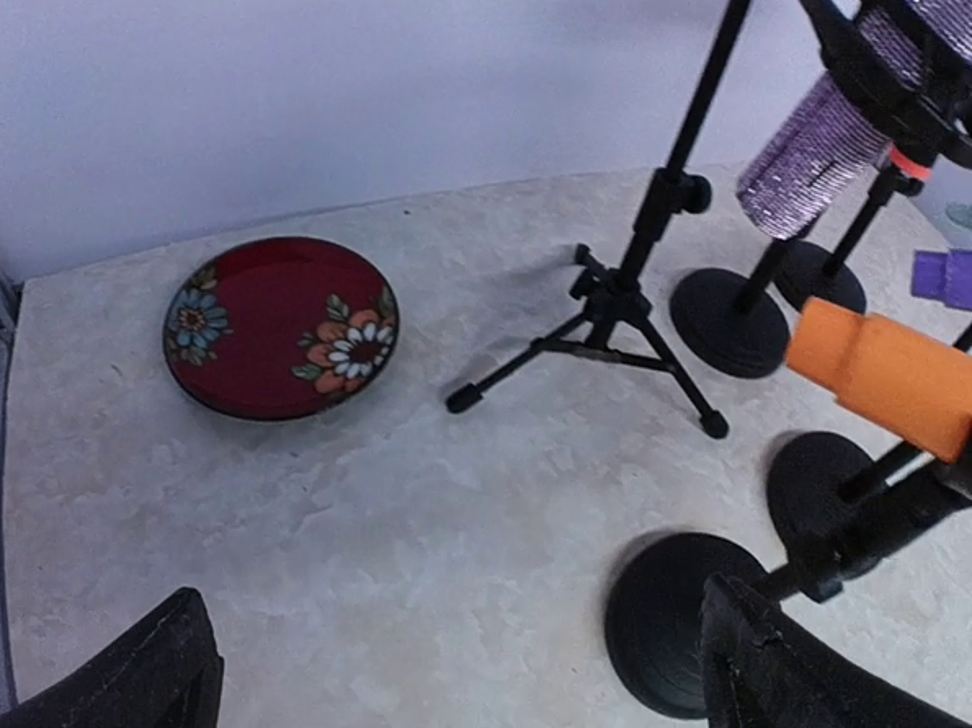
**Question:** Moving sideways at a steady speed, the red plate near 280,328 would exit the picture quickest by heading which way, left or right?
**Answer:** left

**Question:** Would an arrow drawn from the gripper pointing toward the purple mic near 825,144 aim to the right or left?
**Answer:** right

